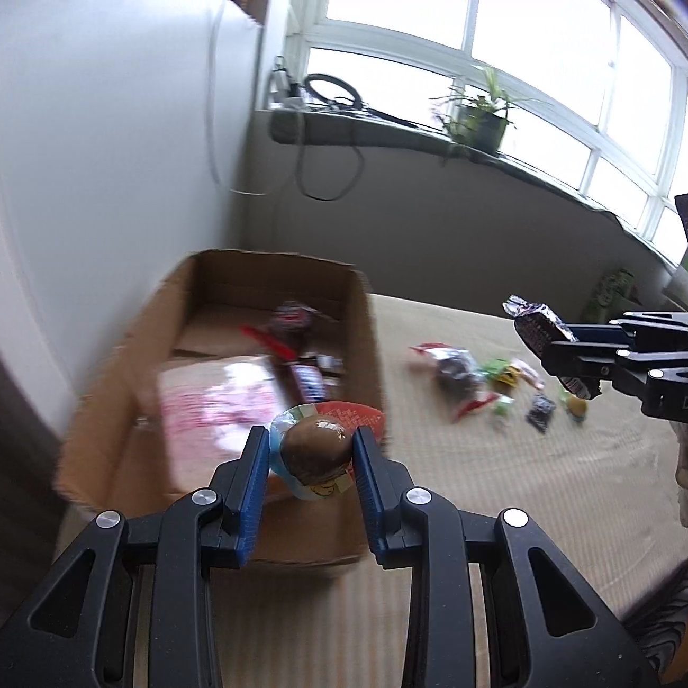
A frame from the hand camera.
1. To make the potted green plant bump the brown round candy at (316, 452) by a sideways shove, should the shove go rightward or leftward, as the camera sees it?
leftward
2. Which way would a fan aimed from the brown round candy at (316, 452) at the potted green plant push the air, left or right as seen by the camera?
right
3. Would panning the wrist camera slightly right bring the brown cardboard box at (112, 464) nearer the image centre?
no
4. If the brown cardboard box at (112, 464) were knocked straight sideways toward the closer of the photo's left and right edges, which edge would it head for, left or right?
left
